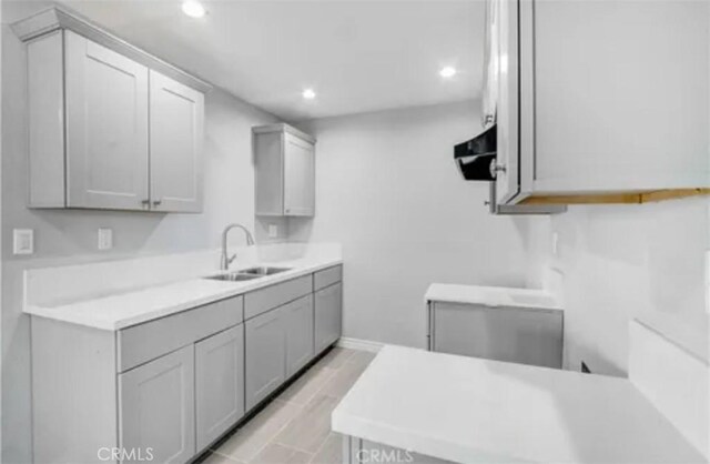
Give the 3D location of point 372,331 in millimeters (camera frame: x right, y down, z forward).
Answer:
(177, 1022, 3449)

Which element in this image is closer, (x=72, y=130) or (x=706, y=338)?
(x=706, y=338)

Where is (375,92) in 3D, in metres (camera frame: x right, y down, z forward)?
(0.18, -1.20, 2.89)

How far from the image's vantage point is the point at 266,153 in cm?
315

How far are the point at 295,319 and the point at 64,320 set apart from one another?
4.91 ft

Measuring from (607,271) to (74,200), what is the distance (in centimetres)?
224

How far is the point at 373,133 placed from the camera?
3.42m

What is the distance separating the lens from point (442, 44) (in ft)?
6.93

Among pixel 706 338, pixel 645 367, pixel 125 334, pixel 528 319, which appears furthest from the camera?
pixel 528 319

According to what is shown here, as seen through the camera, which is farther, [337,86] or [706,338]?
[337,86]

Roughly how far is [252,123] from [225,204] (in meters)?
0.85

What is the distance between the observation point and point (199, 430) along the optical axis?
178 centimetres

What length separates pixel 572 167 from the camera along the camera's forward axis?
23.9 inches

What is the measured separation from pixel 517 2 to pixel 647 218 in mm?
724

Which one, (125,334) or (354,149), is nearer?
(125,334)

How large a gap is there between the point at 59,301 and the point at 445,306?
208 cm

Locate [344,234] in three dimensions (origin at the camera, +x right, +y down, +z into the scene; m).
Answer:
(-0.11, 0.03, 3.55)

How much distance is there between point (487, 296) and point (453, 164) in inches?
58.0

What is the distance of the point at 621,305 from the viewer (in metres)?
1.09

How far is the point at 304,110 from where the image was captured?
3346mm

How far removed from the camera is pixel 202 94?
2.22 m

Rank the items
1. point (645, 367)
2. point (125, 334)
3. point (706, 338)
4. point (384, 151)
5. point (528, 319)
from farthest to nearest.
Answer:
point (384, 151), point (528, 319), point (125, 334), point (645, 367), point (706, 338)

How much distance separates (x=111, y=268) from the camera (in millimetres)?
1937
